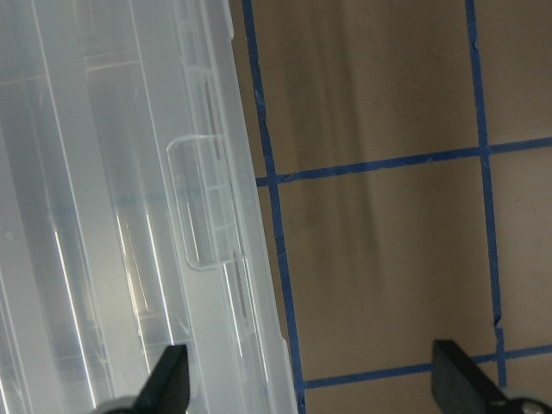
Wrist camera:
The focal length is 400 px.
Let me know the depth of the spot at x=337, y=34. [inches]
16.9
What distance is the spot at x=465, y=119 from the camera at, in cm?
44.1
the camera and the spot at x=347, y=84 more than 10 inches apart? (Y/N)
Y
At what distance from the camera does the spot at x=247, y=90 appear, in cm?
43.4
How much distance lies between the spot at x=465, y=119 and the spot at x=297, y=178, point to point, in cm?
19.5
